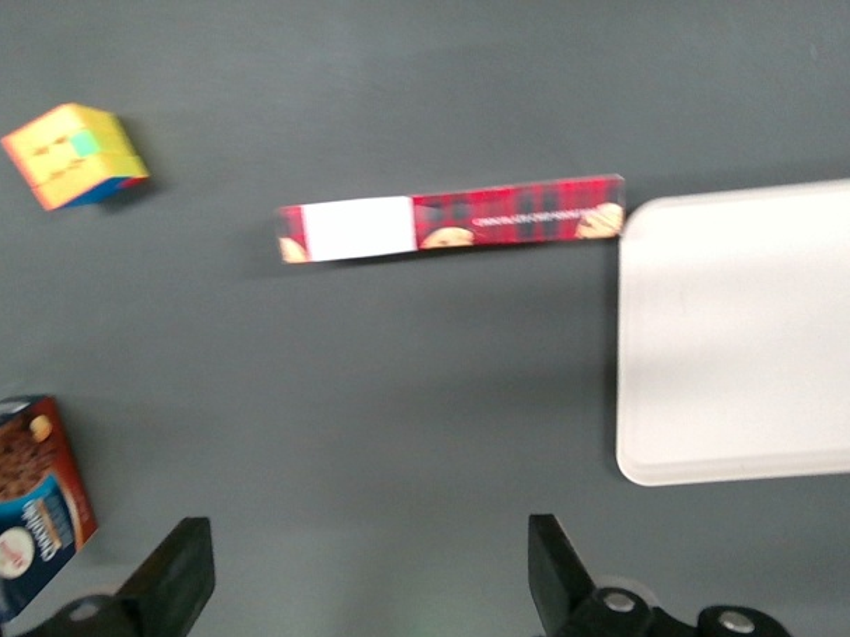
Q1. How far must the end effector move forward until its tips are level with the coloured cube located at (73, 154)?
A: 4.9 inches
B: 2.4 inches
C: 10.0 inches
A1. C

Q2. To get the tool pointing straight at the coloured cube located at (73, 154), which way do I go and by how much?
A: 8.9 inches left and 5.8 inches up
B: 8.9 inches right and 5.8 inches up
C: 8.9 inches left and 5.8 inches down
D: 8.9 inches right and 5.8 inches down
A2. A

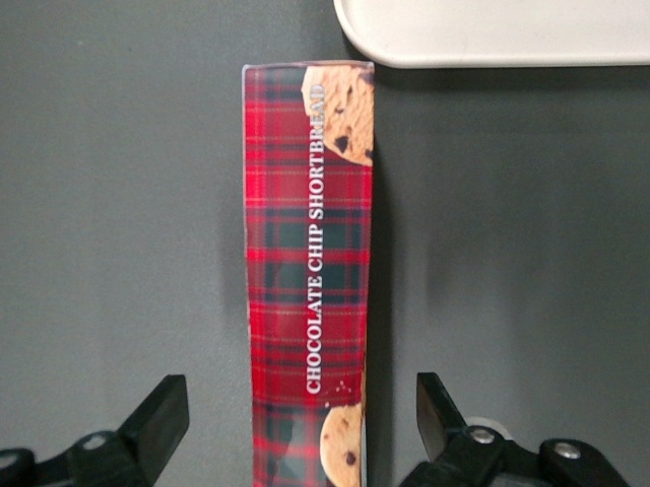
Q3. How far must the end effector move forward until its tips are level with the tray located at (398, 32)?
A: 1.2 inches
B: 1.9 inches
A3. B

Q4. To get the tool pointing straight at the tray located at (398, 32), which way do I go and by how much?
A: 1.8 inches left and 5.9 inches up
B: 1.8 inches left and 5.9 inches down
C: 1.8 inches right and 5.9 inches down
D: 1.8 inches right and 5.9 inches up
A4. D

